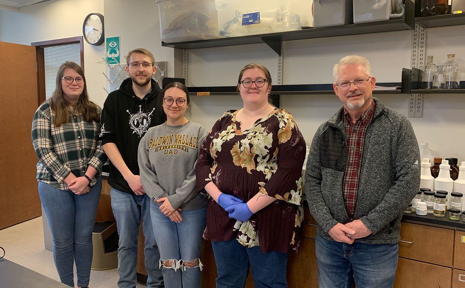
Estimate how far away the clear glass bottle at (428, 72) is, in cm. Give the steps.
Endpoints: (432, 55), (423, 89)
Physical size ≈ 20.9 cm
Size in the image = √((432 - 423)² + (89 - 55)²) = 35 px
Focal length ≈ 360 px
Distance from the camera = focal length × physical size / size in the image = 360 × 20.9 / 35 = 215.0 cm
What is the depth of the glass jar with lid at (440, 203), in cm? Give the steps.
Endpoints: (440, 193), (439, 216)
Physical size ≈ 11.4 cm
Size in the image = √((440 - 439)² + (216 - 193)²) = 23 px
Distance from the camera = focal length × physical size / size in the image = 360 × 11.4 / 23 = 178.4 cm
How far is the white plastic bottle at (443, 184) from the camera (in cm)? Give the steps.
Endpoints: (449, 165), (447, 207)
Physical size ≈ 22.4 cm
Size in the image = √((449 - 447)² + (207 - 165)²) = 42 px
Distance from the camera = focal length × physical size / size in the image = 360 × 22.4 / 42 = 192.0 cm
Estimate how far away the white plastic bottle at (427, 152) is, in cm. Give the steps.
Endpoints: (421, 142), (431, 165)
Physical size ≈ 15.5 cm
Size in the image = √((431 - 421)² + (165 - 142)²) = 25 px
Distance from the camera = focal length × physical size / size in the image = 360 × 15.5 / 25 = 223.2 cm
